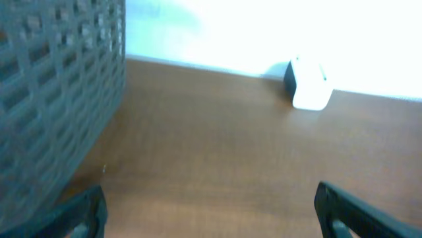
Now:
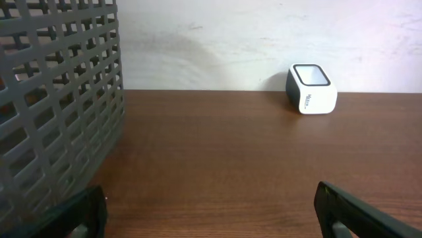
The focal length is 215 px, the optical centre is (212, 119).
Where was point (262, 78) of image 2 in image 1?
[262, 64]
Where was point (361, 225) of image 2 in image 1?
on the gripper
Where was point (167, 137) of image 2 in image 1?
[164, 113]
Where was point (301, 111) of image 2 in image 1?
[294, 105]
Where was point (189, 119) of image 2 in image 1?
[187, 97]
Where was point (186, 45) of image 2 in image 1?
[192, 20]
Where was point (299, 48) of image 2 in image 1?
[303, 40]
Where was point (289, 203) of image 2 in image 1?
[270, 191]
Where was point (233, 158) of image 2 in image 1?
[225, 143]
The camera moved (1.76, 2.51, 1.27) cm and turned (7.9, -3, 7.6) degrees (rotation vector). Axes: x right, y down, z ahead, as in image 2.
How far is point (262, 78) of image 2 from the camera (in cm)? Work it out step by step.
In image 1: (262, 64)
Lens distortion: small
Without the rotation = (262, 64) rotated by (-7.9, 3, -7.6) degrees = (267, 87)
Shift in y = 87 - 78 = 9 px, too small to triangulate
Depth: about 62.4 cm
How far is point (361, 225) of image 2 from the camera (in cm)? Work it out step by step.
In image 1: it moves with the camera, so can't triangulate
Depth: about 6.6 cm
